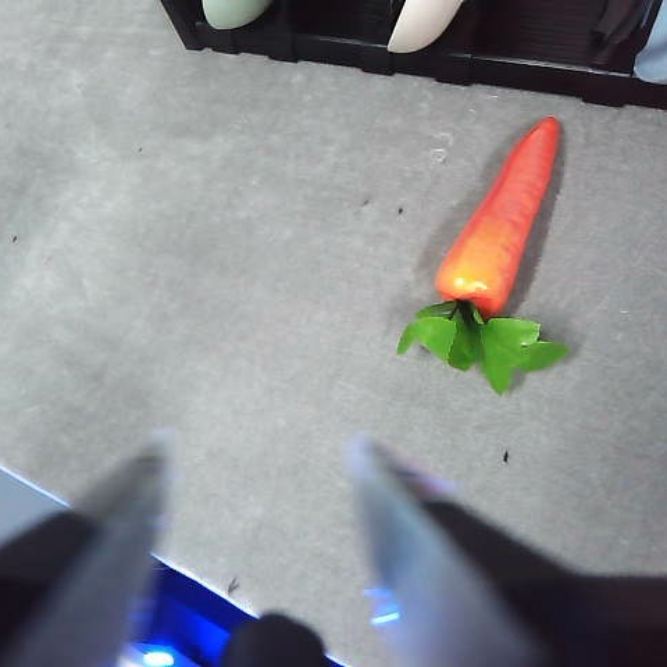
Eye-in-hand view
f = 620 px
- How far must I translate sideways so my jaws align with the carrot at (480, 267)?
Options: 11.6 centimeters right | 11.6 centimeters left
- 11.6 centimeters right
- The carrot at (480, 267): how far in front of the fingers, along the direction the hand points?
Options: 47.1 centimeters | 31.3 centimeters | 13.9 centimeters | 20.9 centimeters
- 20.9 centimeters
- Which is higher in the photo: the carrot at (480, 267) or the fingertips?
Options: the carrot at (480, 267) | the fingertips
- the carrot at (480, 267)
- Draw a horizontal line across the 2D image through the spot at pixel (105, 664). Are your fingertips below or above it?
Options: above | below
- above
